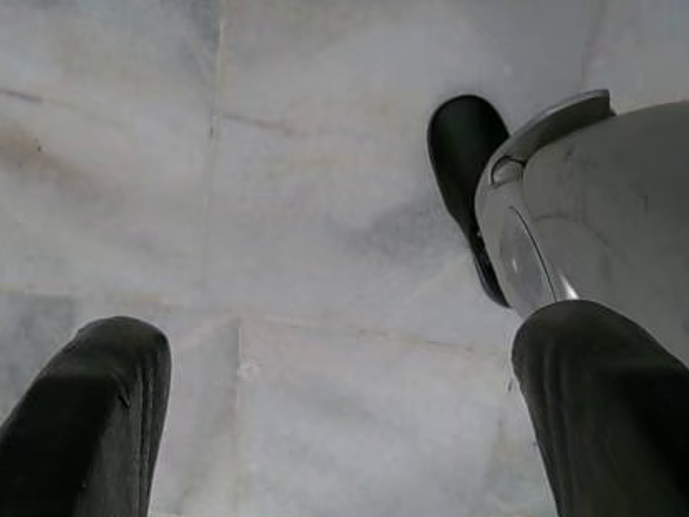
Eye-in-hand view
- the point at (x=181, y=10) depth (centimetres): 61.8
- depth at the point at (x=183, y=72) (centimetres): 62.9
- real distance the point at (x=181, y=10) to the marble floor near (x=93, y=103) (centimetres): 12.3
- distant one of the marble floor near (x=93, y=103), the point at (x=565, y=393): marble floor near (x=93, y=103)
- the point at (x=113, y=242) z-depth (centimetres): 67.2
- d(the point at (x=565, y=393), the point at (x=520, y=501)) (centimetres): 66.5
